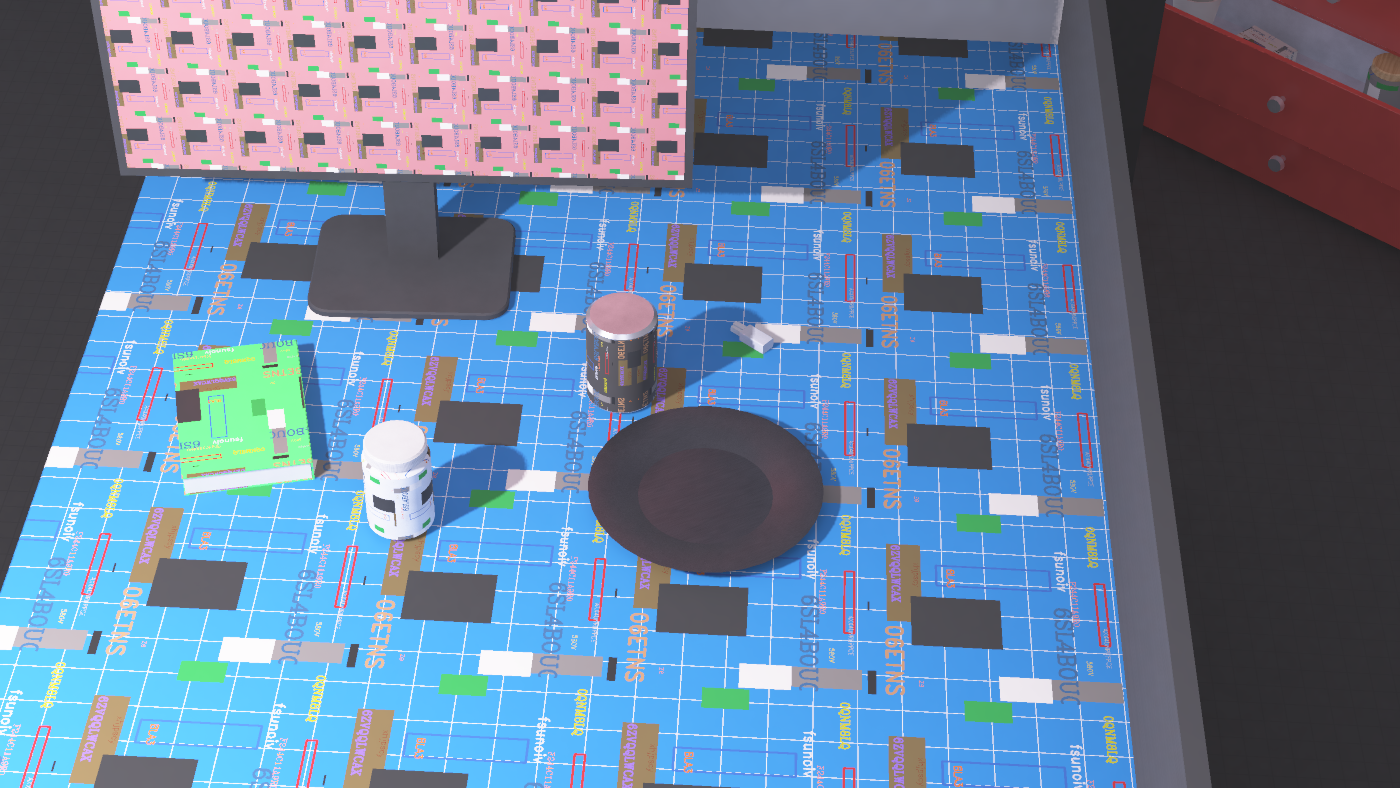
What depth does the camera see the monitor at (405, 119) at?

2.57 metres or so.

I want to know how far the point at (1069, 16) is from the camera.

Maybe 2.96 metres.

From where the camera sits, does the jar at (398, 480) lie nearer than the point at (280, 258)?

Yes

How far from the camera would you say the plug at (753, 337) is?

Depth: 2.63 metres.

